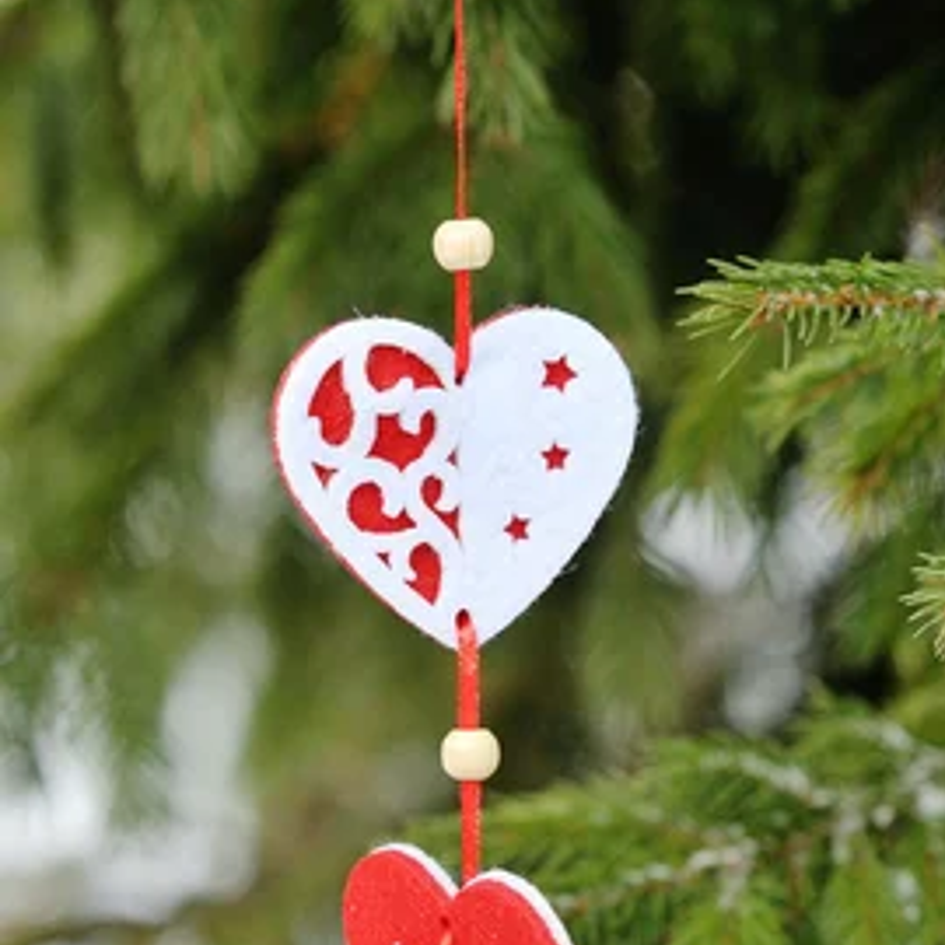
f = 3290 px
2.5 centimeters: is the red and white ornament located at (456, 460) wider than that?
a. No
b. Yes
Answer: b
